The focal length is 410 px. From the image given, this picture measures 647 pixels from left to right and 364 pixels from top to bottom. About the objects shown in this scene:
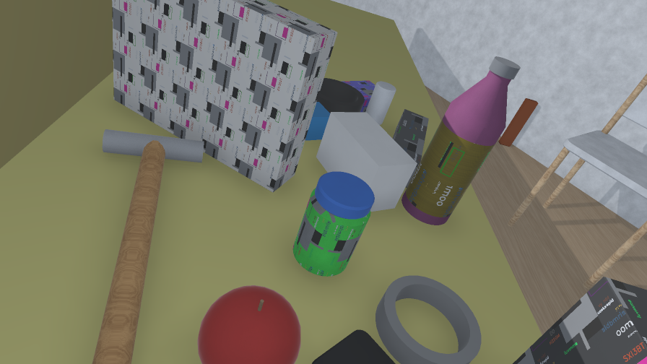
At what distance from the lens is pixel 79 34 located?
72.0 cm

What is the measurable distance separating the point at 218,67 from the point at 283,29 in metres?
0.100

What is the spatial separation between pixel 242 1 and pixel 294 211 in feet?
0.785

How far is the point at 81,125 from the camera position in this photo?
50.5 cm

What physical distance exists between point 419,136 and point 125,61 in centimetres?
44.3

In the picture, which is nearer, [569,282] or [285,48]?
[285,48]

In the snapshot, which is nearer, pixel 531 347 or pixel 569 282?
pixel 531 347

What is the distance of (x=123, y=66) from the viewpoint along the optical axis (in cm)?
53.1

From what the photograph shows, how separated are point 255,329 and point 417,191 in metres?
0.323

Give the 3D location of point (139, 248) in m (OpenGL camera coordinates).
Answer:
(-0.161, -0.058, -0.356)

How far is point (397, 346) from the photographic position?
364 mm

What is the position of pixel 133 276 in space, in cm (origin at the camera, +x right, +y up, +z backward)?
(-15.5, -7.7, -33.2)

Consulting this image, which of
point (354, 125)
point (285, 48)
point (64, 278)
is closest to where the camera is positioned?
point (64, 278)

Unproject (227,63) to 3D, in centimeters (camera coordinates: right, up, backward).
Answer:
(-10.8, 13.2, -45.4)

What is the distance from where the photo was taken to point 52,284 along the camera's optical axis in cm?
33.4

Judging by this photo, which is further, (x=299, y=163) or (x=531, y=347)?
(x=299, y=163)

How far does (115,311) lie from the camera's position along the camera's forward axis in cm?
30.5

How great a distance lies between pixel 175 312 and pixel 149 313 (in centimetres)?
2.0

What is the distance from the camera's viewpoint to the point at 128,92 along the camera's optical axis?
54.8cm

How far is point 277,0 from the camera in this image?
48.72 inches

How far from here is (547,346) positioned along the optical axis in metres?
0.329

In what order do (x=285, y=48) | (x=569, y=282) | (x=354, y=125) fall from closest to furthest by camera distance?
(x=285, y=48) < (x=354, y=125) < (x=569, y=282)

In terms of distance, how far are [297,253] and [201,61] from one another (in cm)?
24.6
